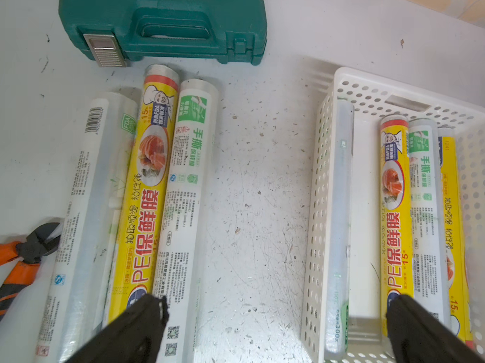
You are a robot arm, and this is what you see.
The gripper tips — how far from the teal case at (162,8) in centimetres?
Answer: 35.0 cm.
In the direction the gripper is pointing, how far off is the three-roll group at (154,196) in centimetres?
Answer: 16.3 cm.
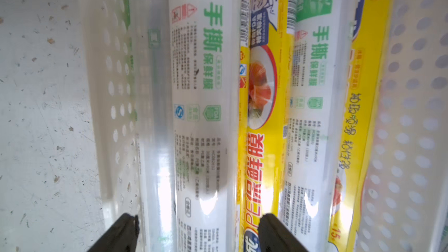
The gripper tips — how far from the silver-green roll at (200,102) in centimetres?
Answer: 6.3 cm.
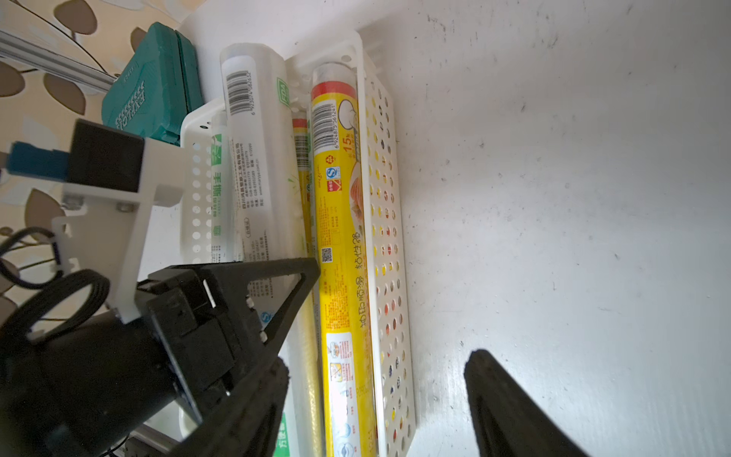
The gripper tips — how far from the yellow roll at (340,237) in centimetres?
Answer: 12.0 cm.
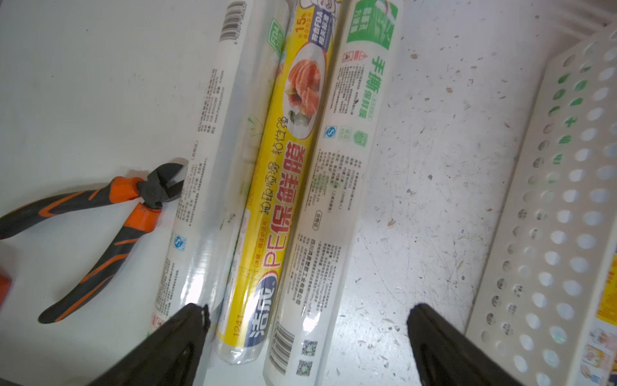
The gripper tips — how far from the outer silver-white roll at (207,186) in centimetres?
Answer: 10.4 cm.
